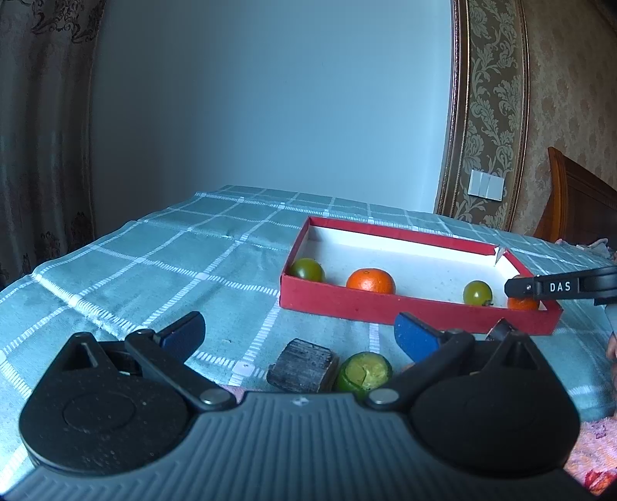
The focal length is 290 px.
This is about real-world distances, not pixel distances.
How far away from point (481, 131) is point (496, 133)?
8.1 centimetres

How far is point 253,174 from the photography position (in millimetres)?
887

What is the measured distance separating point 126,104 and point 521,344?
107.9 centimetres

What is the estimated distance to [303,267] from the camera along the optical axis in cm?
26.7

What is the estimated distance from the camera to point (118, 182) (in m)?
0.843

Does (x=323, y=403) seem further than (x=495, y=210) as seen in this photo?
No

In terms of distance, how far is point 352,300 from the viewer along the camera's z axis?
23.6 cm

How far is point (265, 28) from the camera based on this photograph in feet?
2.370

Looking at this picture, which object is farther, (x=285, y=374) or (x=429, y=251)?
(x=429, y=251)

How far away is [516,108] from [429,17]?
0.470 meters

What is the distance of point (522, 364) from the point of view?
69 mm

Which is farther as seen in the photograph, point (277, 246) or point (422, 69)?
point (422, 69)

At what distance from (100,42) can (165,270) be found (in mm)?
1003

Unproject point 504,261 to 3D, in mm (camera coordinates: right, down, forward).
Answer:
(318, 25, 368)

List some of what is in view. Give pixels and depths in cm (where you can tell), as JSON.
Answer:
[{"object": "cut green fruit", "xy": [363, 372], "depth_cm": 15.3}, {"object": "red box", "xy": [386, 308], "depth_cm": 23.5}, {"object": "dark wooden block", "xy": [303, 366], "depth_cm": 15.2}, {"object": "teal checked cloth", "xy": [154, 270], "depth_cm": 28.9}, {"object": "pink patterned cloth", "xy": [590, 459]}]

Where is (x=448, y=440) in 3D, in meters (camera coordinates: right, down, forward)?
(0.029, 0.039, 0.042)

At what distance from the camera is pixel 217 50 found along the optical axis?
2.414 ft

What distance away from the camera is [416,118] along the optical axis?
84.6 centimetres
